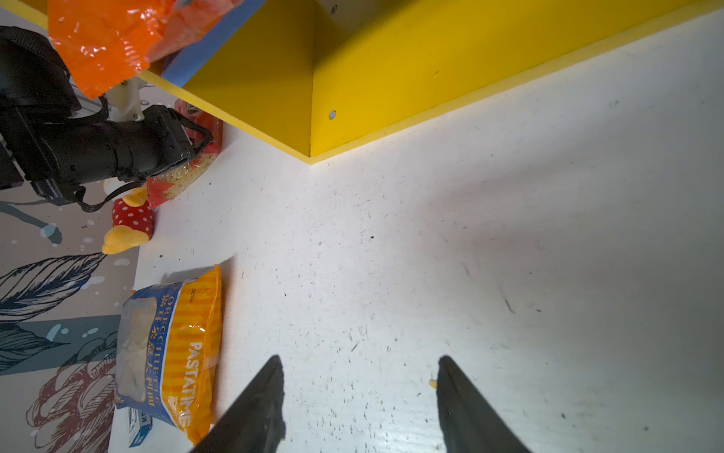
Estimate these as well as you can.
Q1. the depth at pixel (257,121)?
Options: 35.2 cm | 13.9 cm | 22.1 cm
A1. 22.1 cm

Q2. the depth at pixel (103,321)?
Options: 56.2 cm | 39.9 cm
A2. 56.2 cm

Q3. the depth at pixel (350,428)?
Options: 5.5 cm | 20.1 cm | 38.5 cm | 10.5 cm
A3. 20.1 cm

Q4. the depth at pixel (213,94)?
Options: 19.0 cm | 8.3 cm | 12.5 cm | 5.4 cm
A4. 19.0 cm

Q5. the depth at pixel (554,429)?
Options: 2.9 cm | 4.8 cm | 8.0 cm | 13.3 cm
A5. 13.3 cm

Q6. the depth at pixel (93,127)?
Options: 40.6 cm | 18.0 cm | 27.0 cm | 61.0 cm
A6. 27.0 cm

